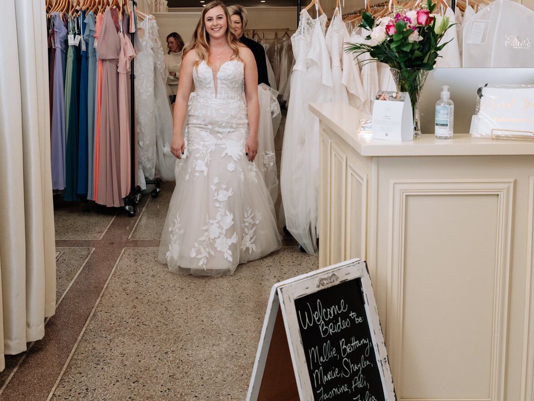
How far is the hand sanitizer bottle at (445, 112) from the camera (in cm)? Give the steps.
Edges: (445, 85), (443, 139)
Real size ≈ 16.6 cm
Size in pixels = √((445 − 443)² + (139 − 85)²) = 54 px
Focal length ≈ 610 px
Distance from the camera = focal length × real size / size in pixels = 610 × 16.6 / 54 = 187.5 cm
